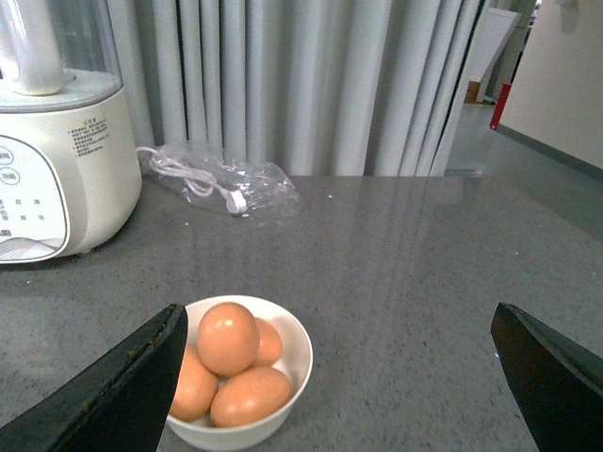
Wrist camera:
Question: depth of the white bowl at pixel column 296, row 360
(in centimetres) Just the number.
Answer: 28.3

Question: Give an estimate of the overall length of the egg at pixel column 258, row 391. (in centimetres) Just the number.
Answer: 5.6

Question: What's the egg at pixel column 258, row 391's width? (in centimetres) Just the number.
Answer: 3.2

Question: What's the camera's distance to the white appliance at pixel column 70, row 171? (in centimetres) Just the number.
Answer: 35.2

